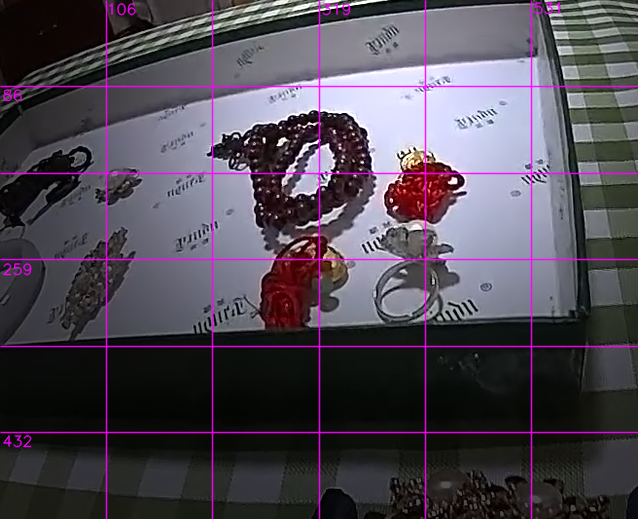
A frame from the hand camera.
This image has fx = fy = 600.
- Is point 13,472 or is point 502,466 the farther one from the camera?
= point 13,472
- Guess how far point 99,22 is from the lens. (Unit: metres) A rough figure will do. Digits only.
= 2.02
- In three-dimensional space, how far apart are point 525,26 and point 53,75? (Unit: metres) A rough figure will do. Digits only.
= 0.54
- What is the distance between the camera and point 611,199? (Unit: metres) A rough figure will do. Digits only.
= 0.18
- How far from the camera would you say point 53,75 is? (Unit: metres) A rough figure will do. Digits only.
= 0.60
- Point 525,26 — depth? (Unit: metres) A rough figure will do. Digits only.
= 0.26
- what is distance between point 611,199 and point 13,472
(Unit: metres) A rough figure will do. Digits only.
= 0.22
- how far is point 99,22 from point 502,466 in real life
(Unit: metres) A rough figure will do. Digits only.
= 2.30
